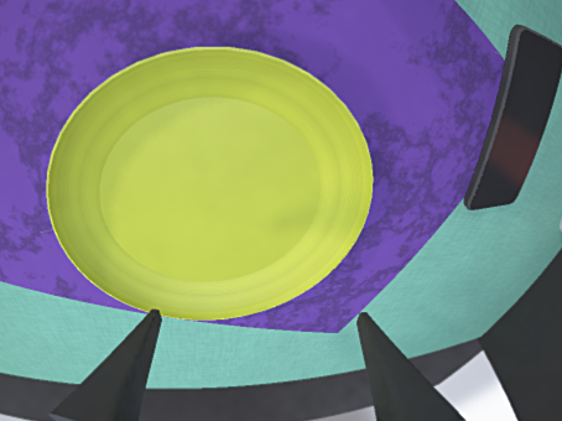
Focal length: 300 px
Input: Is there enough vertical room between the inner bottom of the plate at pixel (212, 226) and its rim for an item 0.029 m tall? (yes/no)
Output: no
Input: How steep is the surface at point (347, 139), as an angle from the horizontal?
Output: about 36°
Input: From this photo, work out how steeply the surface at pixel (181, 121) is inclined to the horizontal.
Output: about 0°
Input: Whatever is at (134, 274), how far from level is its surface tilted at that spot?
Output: about 25°
